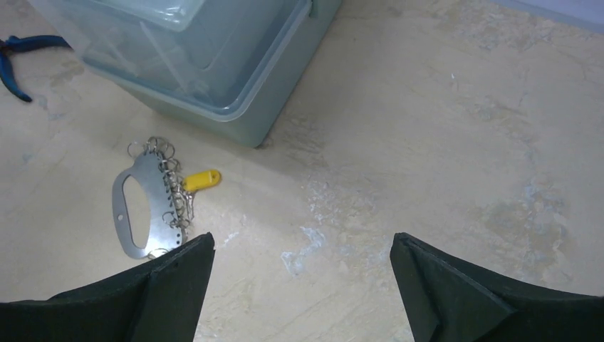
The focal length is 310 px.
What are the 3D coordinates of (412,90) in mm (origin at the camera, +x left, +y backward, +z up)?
(-139, -412, 114)

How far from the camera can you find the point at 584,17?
423 mm

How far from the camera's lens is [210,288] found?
35.5 cm

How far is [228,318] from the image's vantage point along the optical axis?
1.121 ft

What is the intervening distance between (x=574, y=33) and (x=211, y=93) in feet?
1.593

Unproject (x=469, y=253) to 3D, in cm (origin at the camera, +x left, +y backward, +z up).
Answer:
(-17.8, -33.7, -8.5)

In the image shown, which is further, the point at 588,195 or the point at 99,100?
the point at 99,100

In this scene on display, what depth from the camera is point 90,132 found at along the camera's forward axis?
1.460ft

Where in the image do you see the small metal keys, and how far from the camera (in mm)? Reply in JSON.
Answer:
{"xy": [177, 203], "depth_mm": 394}

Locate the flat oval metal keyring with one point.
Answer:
(157, 206)

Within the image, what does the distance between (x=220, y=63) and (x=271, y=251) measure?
211 mm

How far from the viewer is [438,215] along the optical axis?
0.354 m

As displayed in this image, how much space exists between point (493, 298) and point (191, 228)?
365mm

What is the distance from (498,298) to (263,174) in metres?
0.343

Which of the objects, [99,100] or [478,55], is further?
[99,100]

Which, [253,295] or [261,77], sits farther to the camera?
[253,295]

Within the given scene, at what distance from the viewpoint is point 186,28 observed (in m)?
0.237

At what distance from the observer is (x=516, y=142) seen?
37.3cm

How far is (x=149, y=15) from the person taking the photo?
22.1 centimetres
